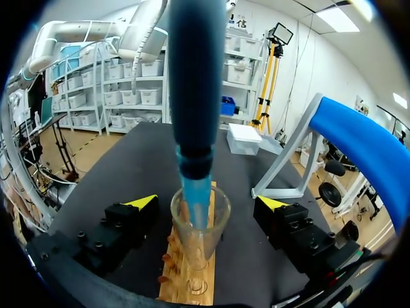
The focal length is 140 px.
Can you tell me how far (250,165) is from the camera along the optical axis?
417 mm

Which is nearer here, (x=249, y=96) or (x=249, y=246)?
(x=249, y=246)

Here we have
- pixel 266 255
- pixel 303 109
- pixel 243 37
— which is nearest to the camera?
pixel 266 255

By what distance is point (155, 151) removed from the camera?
42.8 centimetres

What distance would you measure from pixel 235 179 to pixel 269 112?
2.23 m

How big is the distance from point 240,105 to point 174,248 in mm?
2275

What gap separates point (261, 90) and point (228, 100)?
1.866ft

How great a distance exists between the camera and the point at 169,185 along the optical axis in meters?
0.31

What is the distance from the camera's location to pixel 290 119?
222.9cm

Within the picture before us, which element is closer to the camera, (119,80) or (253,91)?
(119,80)

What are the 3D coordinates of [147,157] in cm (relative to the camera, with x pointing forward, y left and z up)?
(39.3, 19.0, -2.3)

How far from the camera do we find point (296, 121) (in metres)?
2.24

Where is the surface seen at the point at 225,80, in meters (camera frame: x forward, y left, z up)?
(1.533, -0.218, 0.883)

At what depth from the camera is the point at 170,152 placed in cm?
42.9

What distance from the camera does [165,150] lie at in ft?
1.44

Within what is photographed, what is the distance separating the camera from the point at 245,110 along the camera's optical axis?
195.5 cm

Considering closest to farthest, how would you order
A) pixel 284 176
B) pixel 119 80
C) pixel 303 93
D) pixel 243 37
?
pixel 284 176
pixel 243 37
pixel 119 80
pixel 303 93

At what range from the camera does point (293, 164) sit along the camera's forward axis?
189.8cm

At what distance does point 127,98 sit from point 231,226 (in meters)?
2.10

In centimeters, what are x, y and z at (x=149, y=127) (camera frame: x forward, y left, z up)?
(58.3, 27.1, 10.6)

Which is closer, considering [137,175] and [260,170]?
[137,175]

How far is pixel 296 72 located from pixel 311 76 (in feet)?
1.34

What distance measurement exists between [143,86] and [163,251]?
241.1 centimetres
